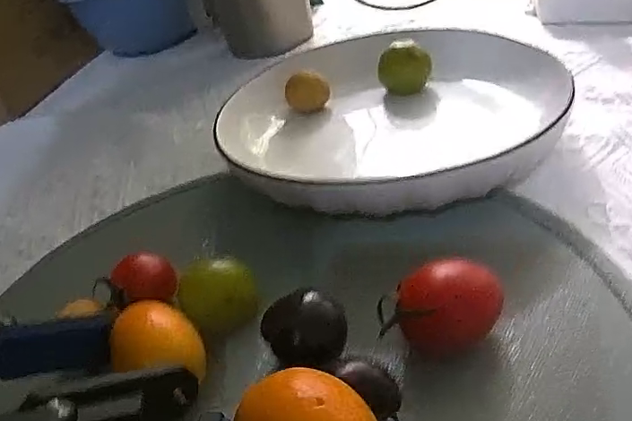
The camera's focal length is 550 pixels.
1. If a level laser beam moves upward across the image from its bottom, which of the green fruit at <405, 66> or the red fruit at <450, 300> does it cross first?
The red fruit.
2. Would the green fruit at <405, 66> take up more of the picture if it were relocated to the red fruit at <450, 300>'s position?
Yes.
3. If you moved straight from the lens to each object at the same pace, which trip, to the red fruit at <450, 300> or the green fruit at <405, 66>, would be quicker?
The red fruit.
